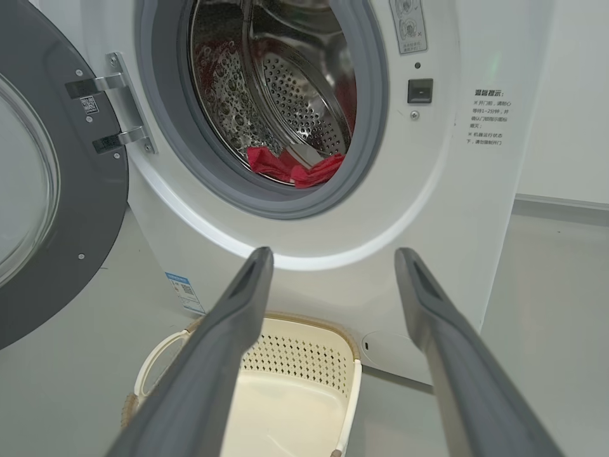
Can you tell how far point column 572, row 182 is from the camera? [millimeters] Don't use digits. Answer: seven hundred forty-six millimetres
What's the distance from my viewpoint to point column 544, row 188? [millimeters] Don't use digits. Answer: seven hundred eighty-three millimetres
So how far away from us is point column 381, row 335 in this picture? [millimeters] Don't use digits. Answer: four hundred fifty-six millimetres
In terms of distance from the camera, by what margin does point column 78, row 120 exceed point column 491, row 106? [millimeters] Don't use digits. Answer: one hundred forty-four millimetres
